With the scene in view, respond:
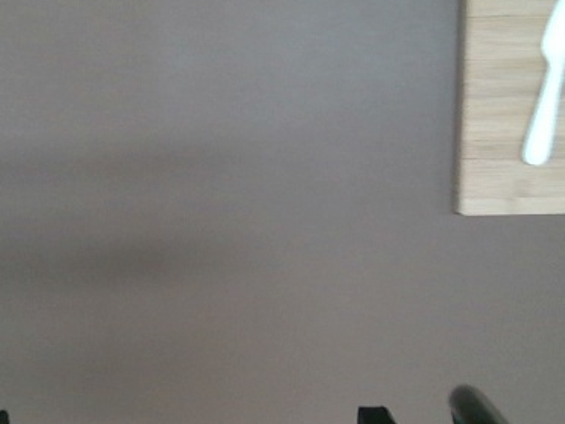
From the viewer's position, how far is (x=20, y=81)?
0.56 m

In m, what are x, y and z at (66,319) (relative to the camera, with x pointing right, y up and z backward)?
(-0.230, -0.115, -0.606)

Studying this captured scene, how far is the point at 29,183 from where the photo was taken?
1.889 ft

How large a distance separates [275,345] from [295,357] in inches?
0.98

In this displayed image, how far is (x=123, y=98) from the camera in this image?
56.4cm

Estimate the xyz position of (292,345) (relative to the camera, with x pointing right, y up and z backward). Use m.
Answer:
(0.009, -0.140, -0.624)

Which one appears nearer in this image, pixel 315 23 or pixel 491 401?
pixel 315 23

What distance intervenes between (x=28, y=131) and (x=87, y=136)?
6.1 cm

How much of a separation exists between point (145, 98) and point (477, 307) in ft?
1.31

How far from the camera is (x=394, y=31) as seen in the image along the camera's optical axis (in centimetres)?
56.6

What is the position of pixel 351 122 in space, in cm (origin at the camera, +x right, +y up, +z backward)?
(6.6, 8.7, -58.1)

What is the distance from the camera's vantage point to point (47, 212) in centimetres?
58.3

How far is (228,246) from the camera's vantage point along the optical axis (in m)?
0.60

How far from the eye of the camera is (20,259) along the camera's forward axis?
0.59 metres

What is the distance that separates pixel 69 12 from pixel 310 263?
1.128 ft

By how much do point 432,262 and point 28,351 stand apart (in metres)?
0.44

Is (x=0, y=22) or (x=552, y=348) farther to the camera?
(x=552, y=348)

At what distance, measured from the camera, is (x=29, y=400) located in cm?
62.3

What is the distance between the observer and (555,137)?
58.3 cm

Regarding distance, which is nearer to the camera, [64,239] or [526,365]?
[64,239]

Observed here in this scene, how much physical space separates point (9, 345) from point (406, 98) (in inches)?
19.12
